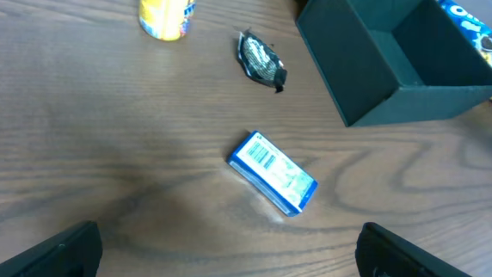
Is the small blue box small enough across to fit a 0.07 m opening? (Y/N)

Y

What's the distance to the small blue box from the camera position (metres)?

0.241 m

Measure longest side of the small blue box. Give it in metres.

0.075 m

